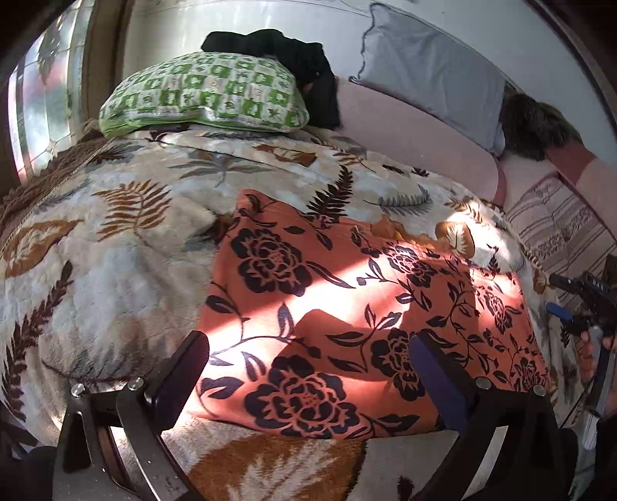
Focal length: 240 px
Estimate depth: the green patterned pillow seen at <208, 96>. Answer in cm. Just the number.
36.0
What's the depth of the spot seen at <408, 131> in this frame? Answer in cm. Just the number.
55.4
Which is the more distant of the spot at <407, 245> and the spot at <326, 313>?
spot at <407, 245>
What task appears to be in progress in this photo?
Apparently handling or folding the floral fabric.
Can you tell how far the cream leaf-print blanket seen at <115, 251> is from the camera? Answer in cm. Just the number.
17.9
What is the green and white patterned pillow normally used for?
Resting the head on.
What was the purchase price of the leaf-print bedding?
The photo cannot show its price.
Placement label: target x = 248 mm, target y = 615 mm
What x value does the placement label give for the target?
248 mm
